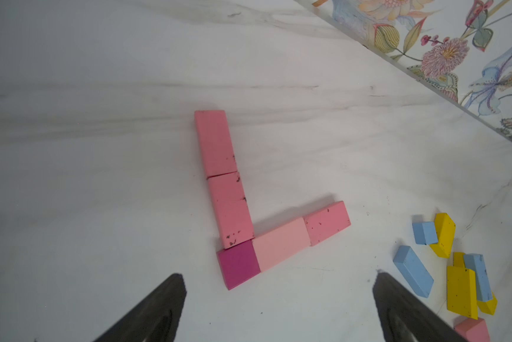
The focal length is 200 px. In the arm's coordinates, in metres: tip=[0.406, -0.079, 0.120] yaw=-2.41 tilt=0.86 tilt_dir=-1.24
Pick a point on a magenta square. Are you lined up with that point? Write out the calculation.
Magenta square: at (239, 263)
Where the gripper would land, going straight down: (239, 265)
Error right in the image ≈ 0.000 m
Error up in the image ≈ 0.001 m
Image right, in the arm's axes = (cos(yaw), sin(yaw)) = (cos(-2.41), sin(-2.41)) = (-0.744, -0.668)
Image up, in the arm's axes = (-sin(yaw), cos(yaw)) = (0.668, -0.744)
Move = error right * image right + error up * image up = 0.000 * (-0.744, -0.668) + 0.001 * (0.668, -0.744) = (0.001, -0.001) m
New position = tip + move = (0.406, -0.079) + (0.001, -0.001) = (0.407, -0.080) m
Length of the move = sqrt(0.001^2 + (-0.001)^2) = 0.001 m
Lined up (within 0.02 m)? 0.001 < 0.02, so yes
